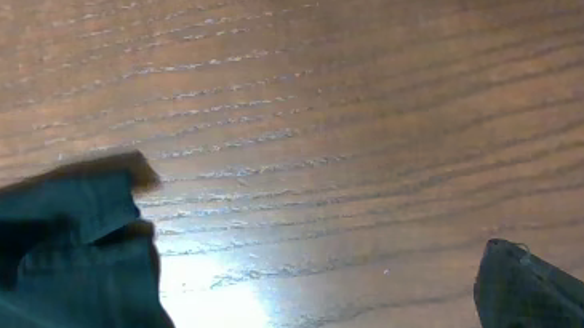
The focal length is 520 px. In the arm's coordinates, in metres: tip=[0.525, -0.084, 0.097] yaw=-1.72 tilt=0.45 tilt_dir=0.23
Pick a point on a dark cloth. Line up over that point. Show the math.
Dark cloth: at (66, 317)
Where the gripper would land: (268, 178)
Offset right in the picture ≈ -0.084 m
Offset up in the picture ≈ -0.062 m
Picture right, in the arm's axes = (cos(yaw), sin(yaw)) = (cos(-1.72), sin(-1.72)) = (-0.149, -0.989)
Picture up, in the arm's axes = (-sin(yaw), cos(yaw)) = (0.989, -0.149)
Move = offset right × picture right + offset up × picture up = -0.084 × (-0.149, -0.989) + (-0.062) × (0.989, -0.149) = (-0.049, 0.092) m
Target = tip + move = (0.525, -0.084) + (-0.049, 0.092) = (0.476, 0.008) m
Length of the move = √((-0.049)² + 0.092²) = 0.104 m
Lined up before moving (within 0.02 m)? 0.104 ≥ 0.02, so no
